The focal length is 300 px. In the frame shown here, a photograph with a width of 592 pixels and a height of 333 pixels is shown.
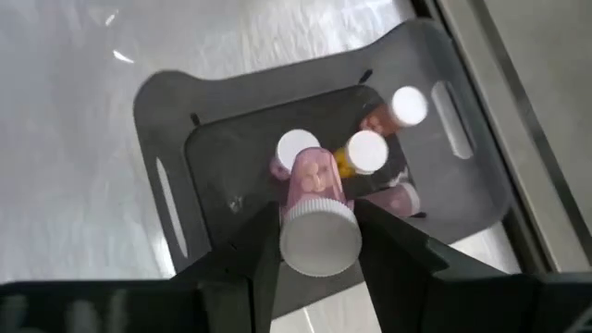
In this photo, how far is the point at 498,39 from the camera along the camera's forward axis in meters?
0.30

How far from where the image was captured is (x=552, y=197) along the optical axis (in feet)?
0.93

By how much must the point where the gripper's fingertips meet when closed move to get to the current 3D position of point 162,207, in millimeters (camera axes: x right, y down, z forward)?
(-77, 2, 39)

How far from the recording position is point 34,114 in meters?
0.21

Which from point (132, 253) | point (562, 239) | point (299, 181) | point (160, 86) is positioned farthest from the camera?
point (562, 239)

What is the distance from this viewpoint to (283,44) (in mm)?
255

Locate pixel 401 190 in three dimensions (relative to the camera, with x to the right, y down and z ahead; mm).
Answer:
(81, 18, 231)

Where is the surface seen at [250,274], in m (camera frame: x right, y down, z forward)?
(-0.009, 0.022, 0.060)

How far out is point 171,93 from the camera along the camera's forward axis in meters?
0.16

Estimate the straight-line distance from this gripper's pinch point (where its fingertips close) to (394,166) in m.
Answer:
0.16

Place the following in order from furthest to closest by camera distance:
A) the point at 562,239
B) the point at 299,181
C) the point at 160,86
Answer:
the point at 562,239, the point at 160,86, the point at 299,181

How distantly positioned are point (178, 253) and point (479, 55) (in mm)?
323

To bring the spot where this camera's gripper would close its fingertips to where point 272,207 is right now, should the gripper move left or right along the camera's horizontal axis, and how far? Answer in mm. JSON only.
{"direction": "left", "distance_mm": 18}

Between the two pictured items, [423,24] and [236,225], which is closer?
[423,24]

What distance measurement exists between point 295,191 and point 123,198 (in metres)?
0.17

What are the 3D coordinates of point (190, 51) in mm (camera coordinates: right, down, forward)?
(-85, -93, 240)

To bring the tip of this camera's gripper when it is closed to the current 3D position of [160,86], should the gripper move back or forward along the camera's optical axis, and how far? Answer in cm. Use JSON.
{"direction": "forward", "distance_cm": 4.5}

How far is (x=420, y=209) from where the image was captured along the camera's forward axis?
0.821ft

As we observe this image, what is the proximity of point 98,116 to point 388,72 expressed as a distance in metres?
0.21

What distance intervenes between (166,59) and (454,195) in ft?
0.84

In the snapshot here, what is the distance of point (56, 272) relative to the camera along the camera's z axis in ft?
0.65

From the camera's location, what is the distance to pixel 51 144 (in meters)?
0.21

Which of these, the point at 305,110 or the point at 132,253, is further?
the point at 305,110

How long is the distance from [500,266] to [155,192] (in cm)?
28.1

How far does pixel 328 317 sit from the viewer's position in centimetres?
22.6

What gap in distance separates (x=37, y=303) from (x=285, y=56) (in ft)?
0.81
